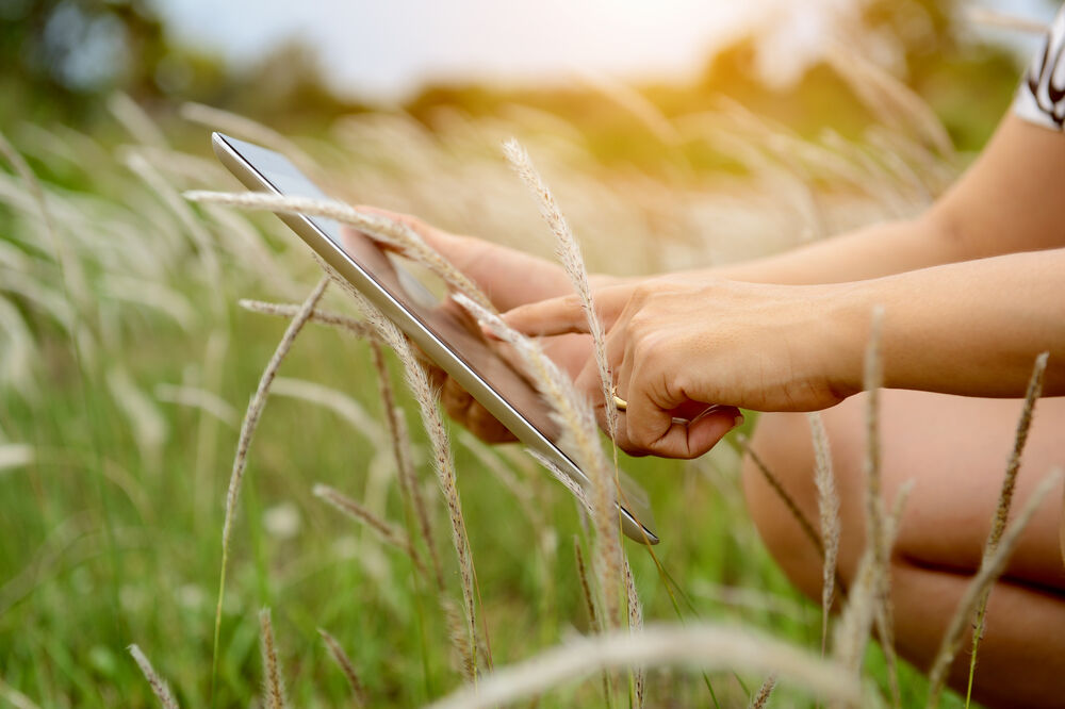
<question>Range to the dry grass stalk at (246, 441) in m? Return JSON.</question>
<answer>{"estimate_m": 0.396}</answer>
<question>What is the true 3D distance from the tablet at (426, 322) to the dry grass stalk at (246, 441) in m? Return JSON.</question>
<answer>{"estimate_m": 0.084}</answer>
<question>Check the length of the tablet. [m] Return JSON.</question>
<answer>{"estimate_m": 0.239}</answer>
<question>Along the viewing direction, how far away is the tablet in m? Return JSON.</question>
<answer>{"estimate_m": 0.428}</answer>
